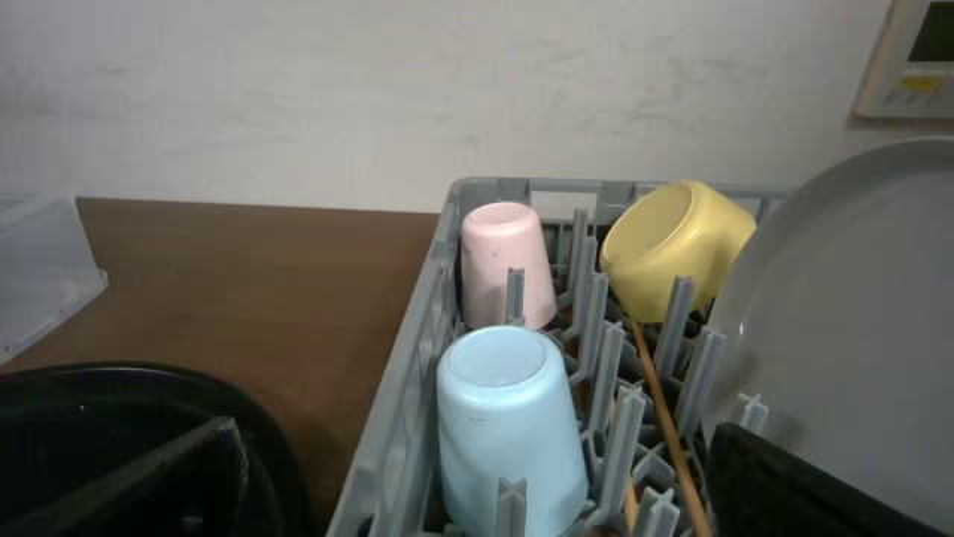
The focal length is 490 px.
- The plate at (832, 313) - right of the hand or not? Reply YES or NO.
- YES.
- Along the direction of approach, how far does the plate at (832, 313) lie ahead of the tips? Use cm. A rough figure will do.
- About 15 cm, forward only.
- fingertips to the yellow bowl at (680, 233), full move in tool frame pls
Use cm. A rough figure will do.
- You'd move 14 cm right, 5 cm down and 24 cm forward.
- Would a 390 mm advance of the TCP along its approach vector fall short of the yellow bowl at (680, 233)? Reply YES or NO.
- NO.
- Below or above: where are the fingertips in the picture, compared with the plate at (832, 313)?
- In the picture, the fingertips are below the plate at (832, 313).
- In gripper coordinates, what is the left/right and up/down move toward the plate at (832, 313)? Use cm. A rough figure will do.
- In the gripper frame, pointing the fingers straight at the plate at (832, 313) calls for a shift of 19 cm right and 6 cm down.
